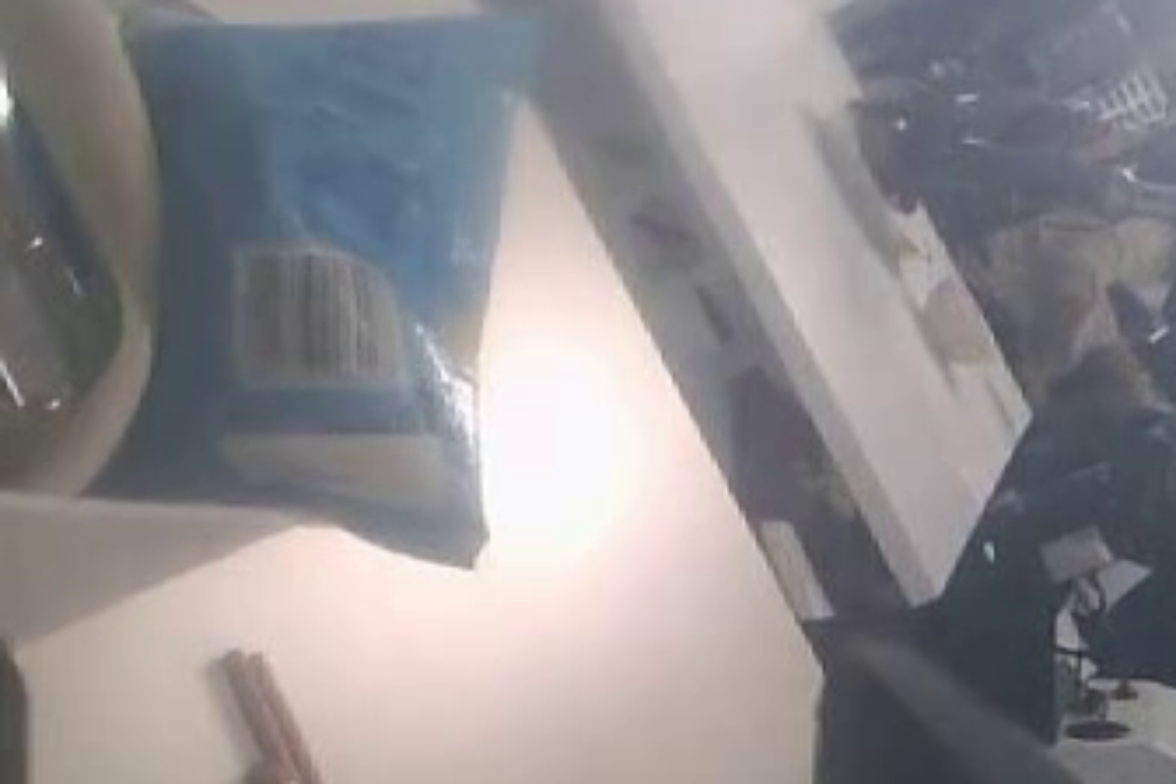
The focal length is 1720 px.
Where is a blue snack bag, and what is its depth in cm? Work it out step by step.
Pixel: (330, 159)
Opposite edges: (314, 513), (333, 27)
Span in the image = sqrt((333 - 314)**2 + (513 - 27)**2) = 486 px
Real span ~ 9.8 cm
Distance = focal length * real span / span in the image = 1720 * 9.8 / 486 = 34.7 cm
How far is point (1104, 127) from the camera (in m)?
2.79
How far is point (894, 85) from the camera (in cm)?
278.5
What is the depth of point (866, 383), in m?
1.50
